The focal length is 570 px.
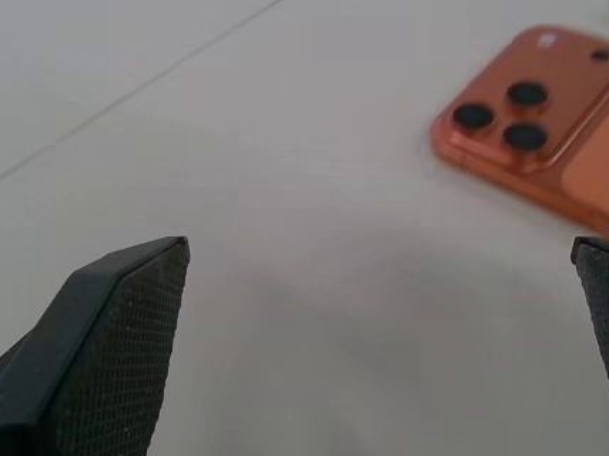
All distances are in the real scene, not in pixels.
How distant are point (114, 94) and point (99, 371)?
0.218m

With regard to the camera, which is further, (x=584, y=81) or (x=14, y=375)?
(x=584, y=81)

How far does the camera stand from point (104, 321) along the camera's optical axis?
6.9 centimetres

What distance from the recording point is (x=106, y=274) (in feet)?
0.257

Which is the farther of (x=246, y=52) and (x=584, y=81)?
(x=246, y=52)

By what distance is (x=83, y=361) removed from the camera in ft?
0.210

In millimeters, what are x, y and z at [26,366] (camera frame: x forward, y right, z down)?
(63, -31, 15)

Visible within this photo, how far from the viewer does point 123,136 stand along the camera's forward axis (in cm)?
24.0

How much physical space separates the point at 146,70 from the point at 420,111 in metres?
0.136

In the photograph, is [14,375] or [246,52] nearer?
[14,375]

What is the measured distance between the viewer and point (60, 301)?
7.3 cm

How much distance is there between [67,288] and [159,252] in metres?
0.019

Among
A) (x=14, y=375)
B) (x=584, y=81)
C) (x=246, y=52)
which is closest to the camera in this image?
(x=14, y=375)

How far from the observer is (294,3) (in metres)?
0.274

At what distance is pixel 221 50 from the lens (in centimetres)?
26.3

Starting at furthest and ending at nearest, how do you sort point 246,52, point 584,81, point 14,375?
1. point 246,52
2. point 584,81
3. point 14,375

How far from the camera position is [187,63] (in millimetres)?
262

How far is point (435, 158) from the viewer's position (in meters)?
0.195

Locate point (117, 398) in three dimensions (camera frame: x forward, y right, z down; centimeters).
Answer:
(7.2, -2.3, 2.1)

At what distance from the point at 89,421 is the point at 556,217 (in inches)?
5.85

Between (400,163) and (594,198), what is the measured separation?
0.214 ft

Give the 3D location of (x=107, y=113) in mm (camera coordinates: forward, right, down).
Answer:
(252, -88, -52)

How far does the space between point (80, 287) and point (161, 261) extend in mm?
18
